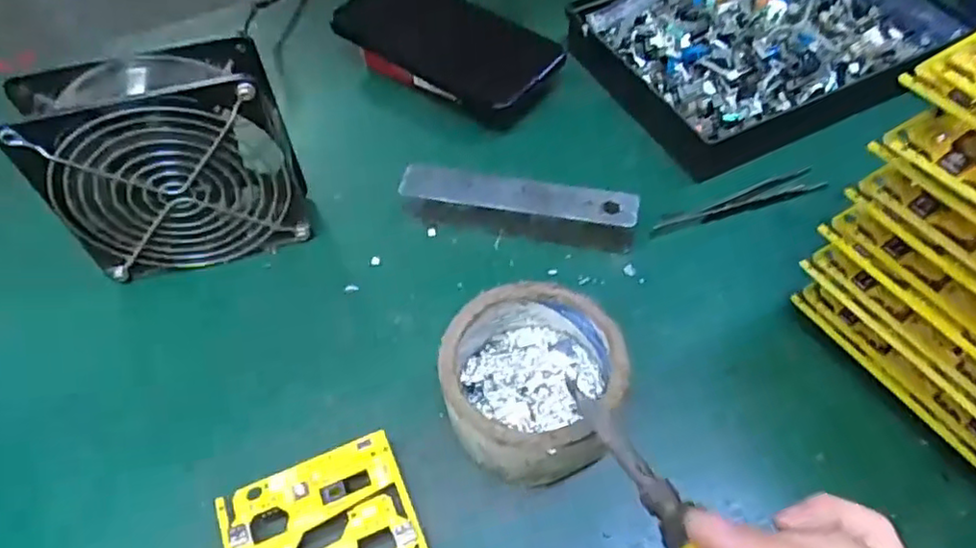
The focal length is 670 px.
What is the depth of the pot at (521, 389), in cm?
32.1
